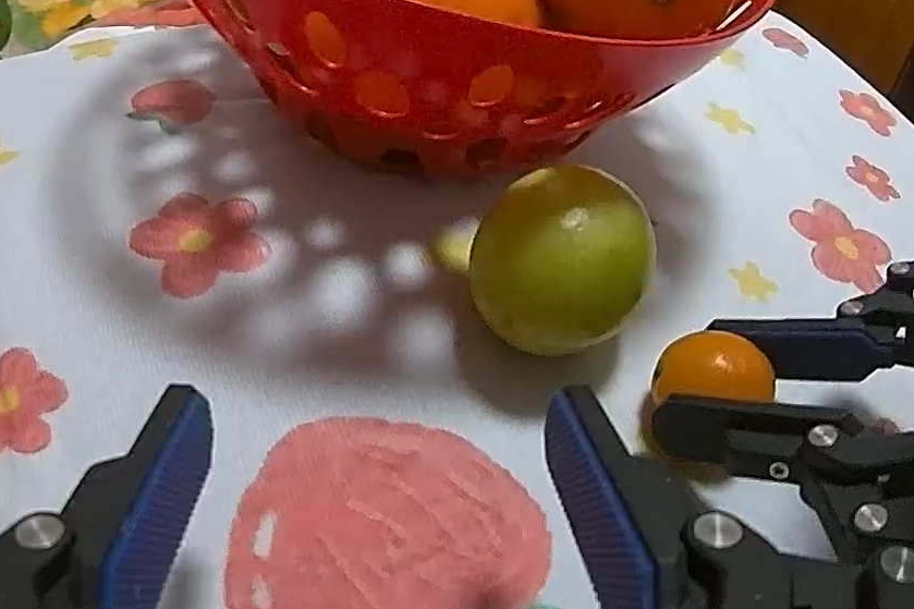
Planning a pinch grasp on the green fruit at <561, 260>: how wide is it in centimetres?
4.6

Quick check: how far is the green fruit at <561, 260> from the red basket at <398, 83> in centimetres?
6.2

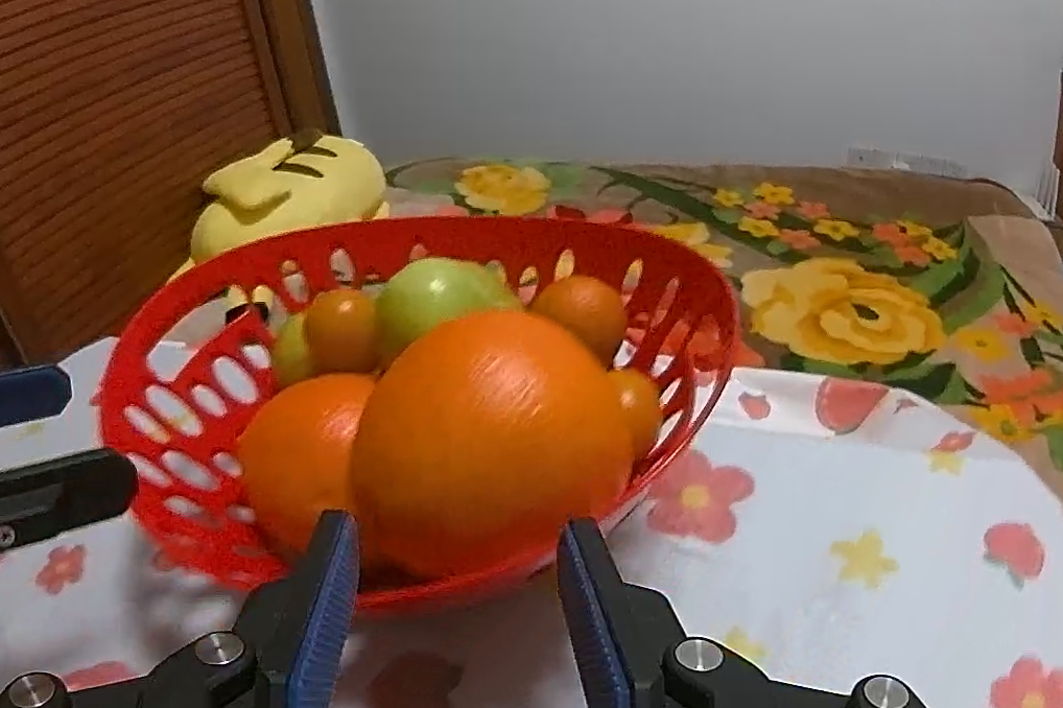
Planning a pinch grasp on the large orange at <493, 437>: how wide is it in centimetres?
7.8

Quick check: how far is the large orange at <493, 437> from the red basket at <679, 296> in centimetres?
12.9

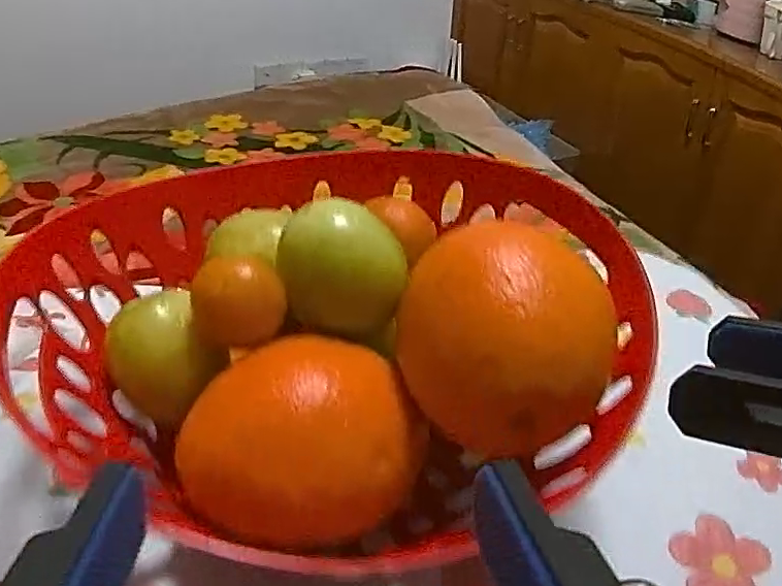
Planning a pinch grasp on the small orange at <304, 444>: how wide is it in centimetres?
8.3

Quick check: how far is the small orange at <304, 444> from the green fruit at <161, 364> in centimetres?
6.8

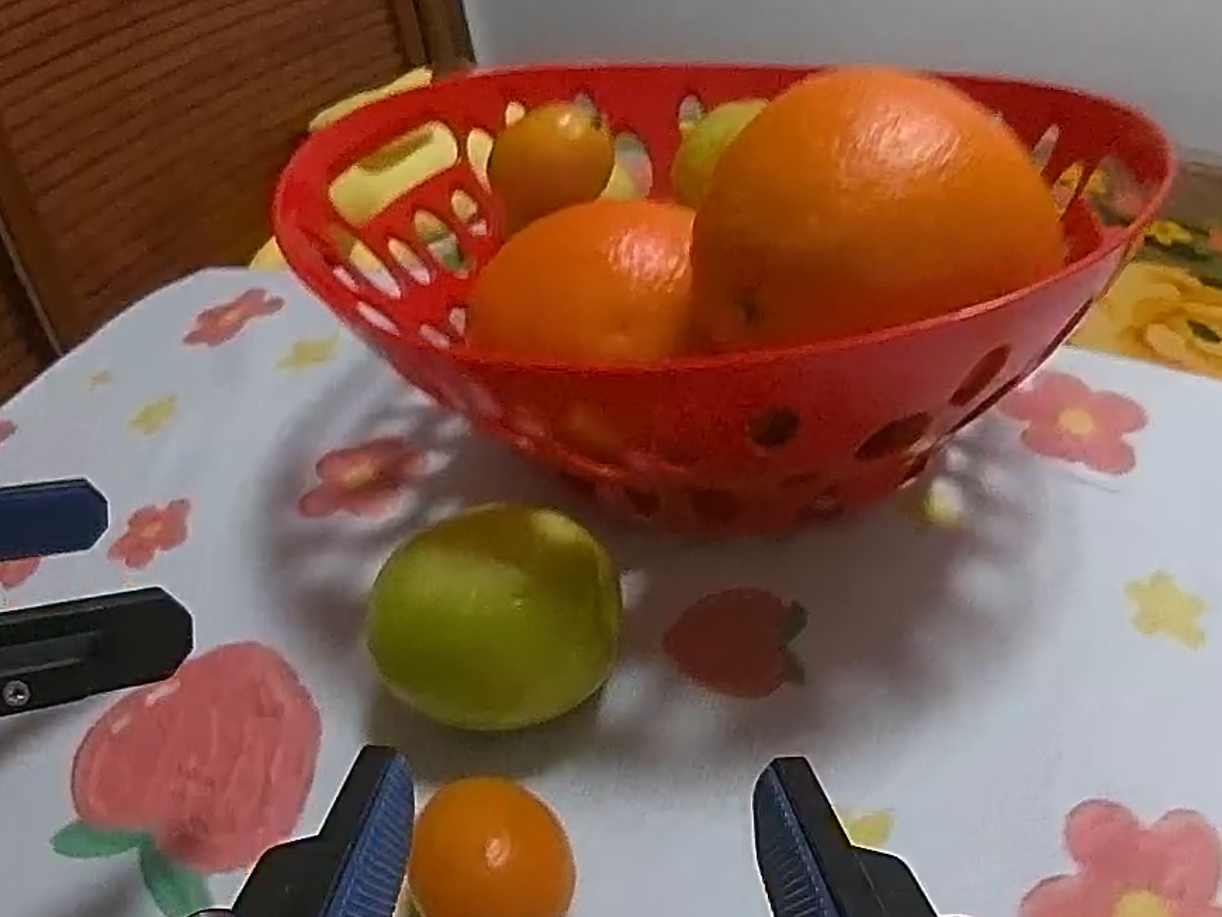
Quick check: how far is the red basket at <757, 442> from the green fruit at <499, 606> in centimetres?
6.1

